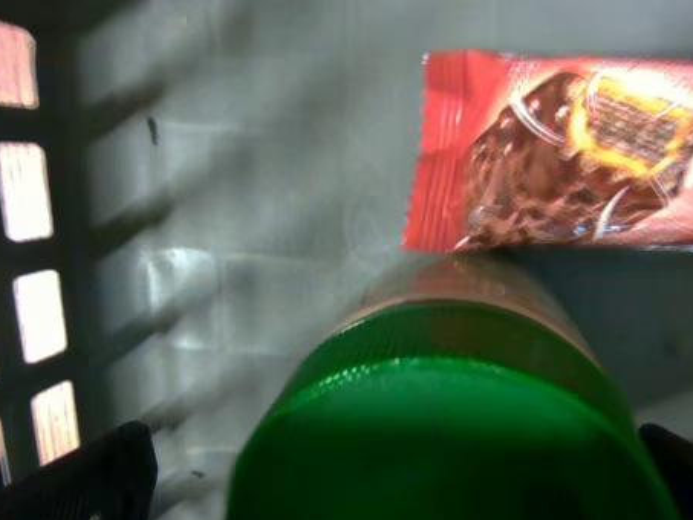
distance camera to the red-and-white packet located at x=638, y=153: 0.111 m
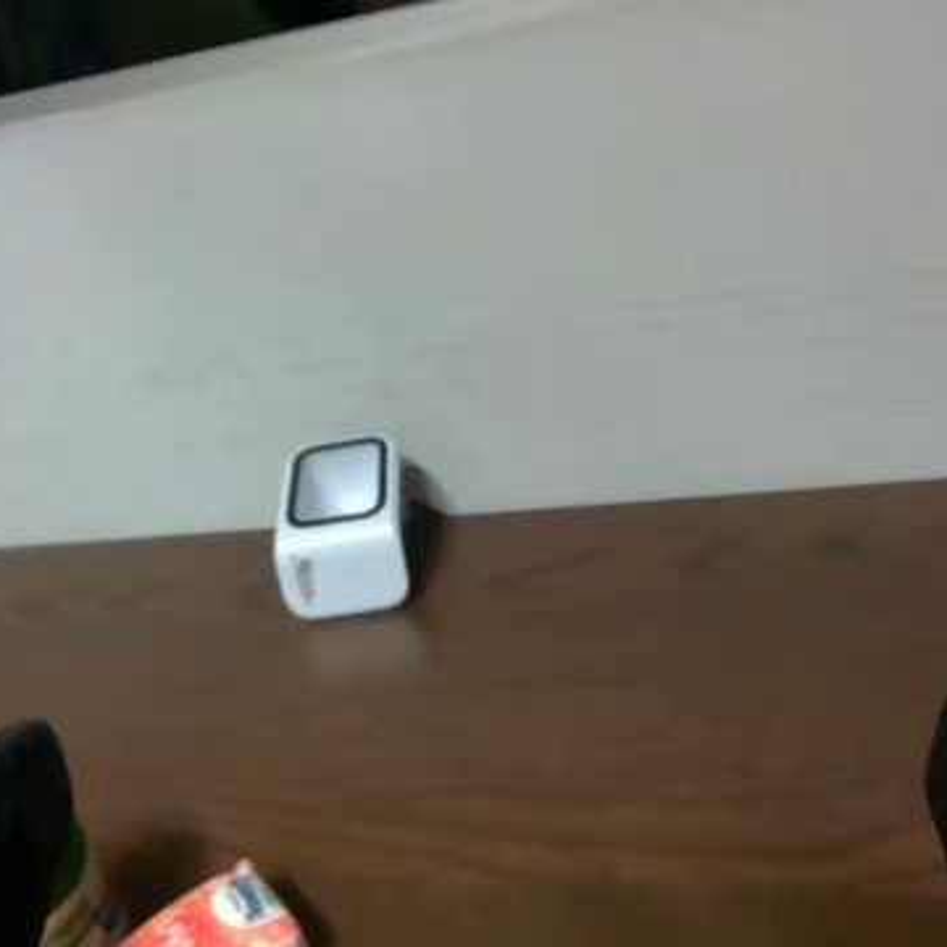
distance camera to the snack packet located at x=235, y=903: 0.351 m
